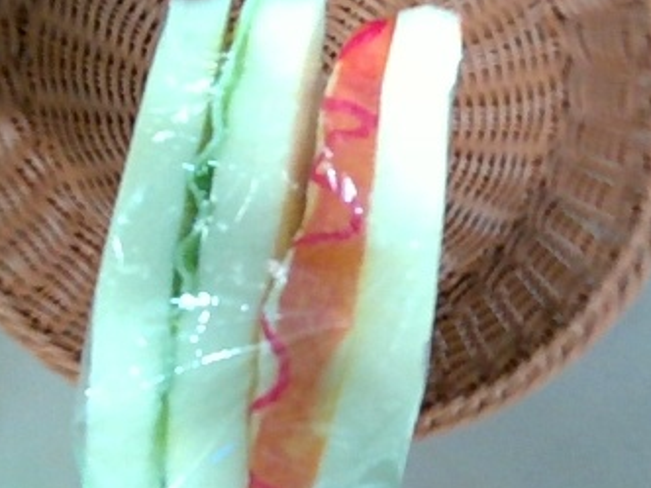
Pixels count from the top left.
Looking through the camera, the point at (314,228) is about 113 mm away.
Depth-wise, of the point at (440,87) and the point at (638,106), the nearer is the point at (440,87).
When the point at (146,10) and the point at (324,485) are compared by camera distance, the farther is the point at (146,10).
Along the camera's viewing axis, the point at (563,251) is 302 mm out.
